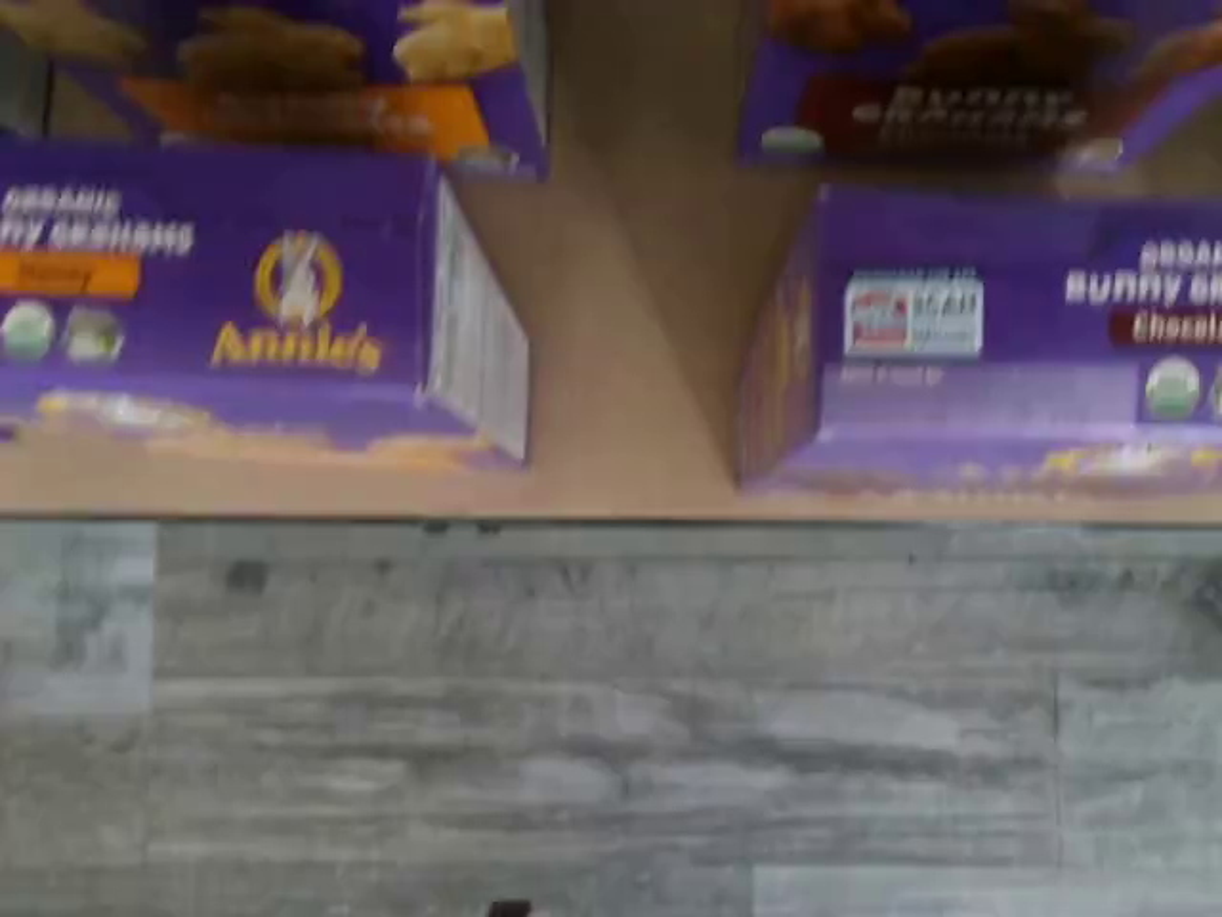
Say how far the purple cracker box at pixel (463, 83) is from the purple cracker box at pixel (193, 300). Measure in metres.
0.147
